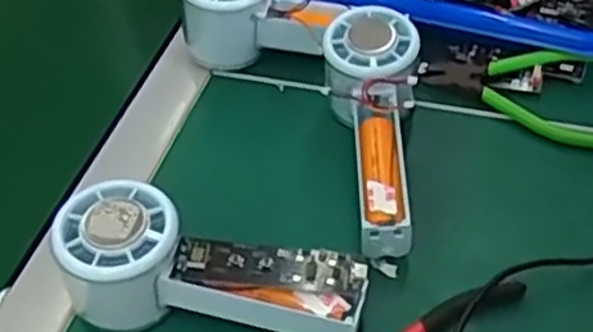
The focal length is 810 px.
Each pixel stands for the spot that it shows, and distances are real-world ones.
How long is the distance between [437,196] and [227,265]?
0.440 ft

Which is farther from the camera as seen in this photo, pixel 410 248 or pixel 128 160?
pixel 128 160

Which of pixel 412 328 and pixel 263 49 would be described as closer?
pixel 412 328

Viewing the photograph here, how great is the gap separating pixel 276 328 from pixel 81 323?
99 mm

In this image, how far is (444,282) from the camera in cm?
43.1

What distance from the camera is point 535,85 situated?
51.9 centimetres

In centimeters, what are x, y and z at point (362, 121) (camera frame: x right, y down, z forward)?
(3.8, -2.6, 46.7)

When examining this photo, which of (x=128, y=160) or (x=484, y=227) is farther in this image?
(x=128, y=160)

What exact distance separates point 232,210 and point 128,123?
0.312 feet

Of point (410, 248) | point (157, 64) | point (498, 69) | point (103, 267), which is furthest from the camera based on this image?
point (157, 64)

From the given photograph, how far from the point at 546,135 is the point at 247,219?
0.695 ft

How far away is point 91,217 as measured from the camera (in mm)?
395

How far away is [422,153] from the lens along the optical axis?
0.488 meters

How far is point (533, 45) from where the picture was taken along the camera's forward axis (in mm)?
513

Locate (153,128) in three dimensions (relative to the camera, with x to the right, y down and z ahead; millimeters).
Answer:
(-99, -26, 577)

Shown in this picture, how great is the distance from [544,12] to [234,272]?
0.917 ft

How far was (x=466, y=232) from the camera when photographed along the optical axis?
44.9 centimetres

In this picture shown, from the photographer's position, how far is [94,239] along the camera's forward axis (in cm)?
38.9

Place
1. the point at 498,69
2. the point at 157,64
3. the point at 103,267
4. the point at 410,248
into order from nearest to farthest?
1. the point at 103,267
2. the point at 410,248
3. the point at 498,69
4. the point at 157,64

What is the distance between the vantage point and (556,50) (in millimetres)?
509

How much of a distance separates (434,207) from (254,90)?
16.1cm

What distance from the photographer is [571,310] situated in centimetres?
40.9

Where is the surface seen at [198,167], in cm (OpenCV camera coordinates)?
(-6.8, 0.1, 57.7)
